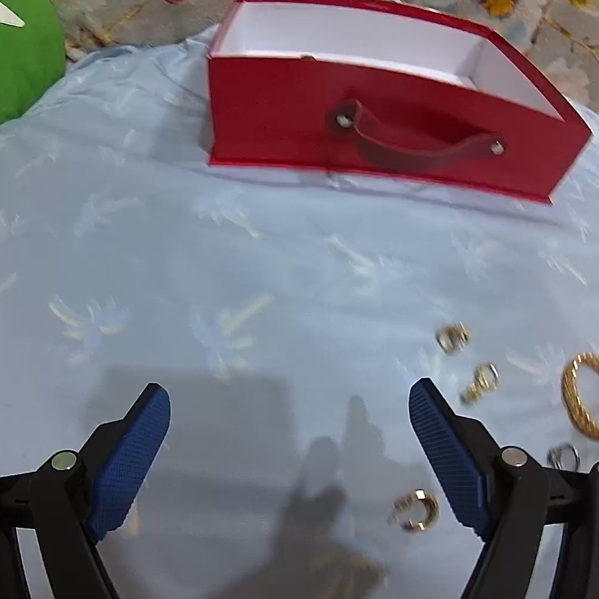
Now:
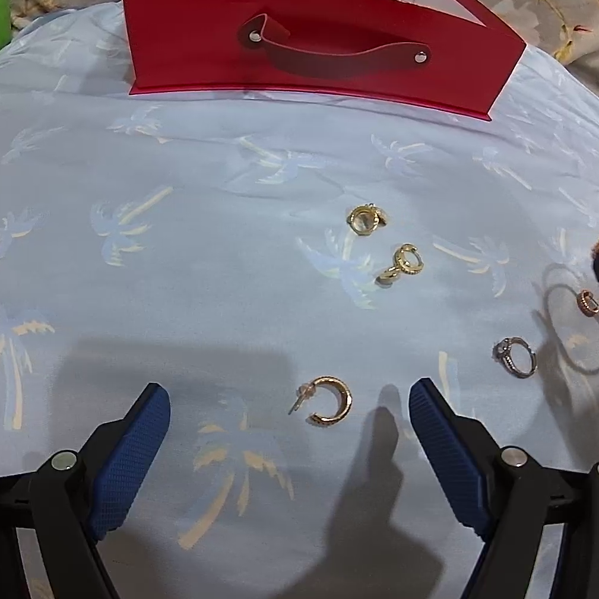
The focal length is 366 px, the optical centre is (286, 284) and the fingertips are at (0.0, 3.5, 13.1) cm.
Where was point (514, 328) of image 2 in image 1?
[565, 432]
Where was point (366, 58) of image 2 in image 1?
[449, 154]
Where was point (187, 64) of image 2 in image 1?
[271, 141]
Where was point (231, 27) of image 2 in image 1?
[319, 108]
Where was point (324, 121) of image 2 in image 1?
[407, 218]
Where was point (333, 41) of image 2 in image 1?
[416, 130]
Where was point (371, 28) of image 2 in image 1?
[450, 114]
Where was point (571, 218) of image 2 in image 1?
out of view
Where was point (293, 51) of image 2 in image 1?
[385, 149]
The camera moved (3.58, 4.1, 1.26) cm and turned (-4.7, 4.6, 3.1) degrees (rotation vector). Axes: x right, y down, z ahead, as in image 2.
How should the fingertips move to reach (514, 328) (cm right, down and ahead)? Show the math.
Match in image 1: (565, 432)
Lens distortion: too large to triangulate
Estimated depth ≈ 15.4 cm
Right of the camera ≈ 11.2 cm
Down from the camera ≈ 2.2 cm
From the fingertips = (right, down, depth) - fingertips = (11.2, 2.2, 15.4) - (0.0, 3.5, 13.1) = (11.2, -1.3, 2.3) cm
Between the fingers? no
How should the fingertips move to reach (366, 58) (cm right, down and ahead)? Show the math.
Match in image 1: (449, 154)
Lens distortion: too large to triangulate
Estimated depth ≈ 21.6 cm
Right of the camera ≈ 5.6 cm
Down from the camera ≈ -15.8 cm
From the fingertips = (right, down, depth) - fingertips = (5.6, -15.8, 21.6) - (0.0, 3.5, 13.1) = (5.6, -19.3, 8.5) cm
Between the fingers? no
